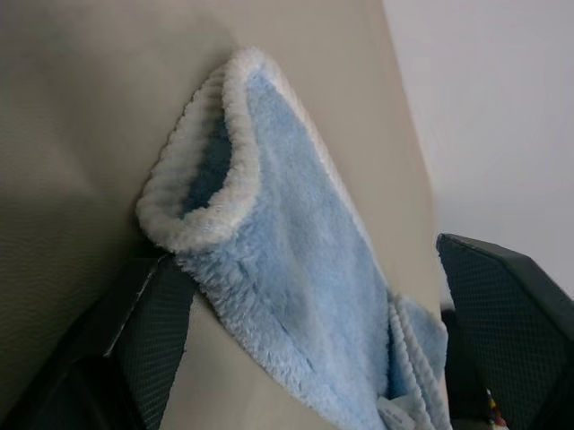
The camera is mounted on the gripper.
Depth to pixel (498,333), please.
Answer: 7.3 cm
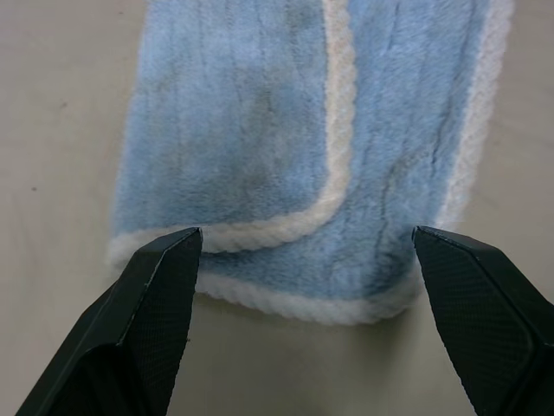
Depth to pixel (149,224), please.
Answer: 11.6 cm
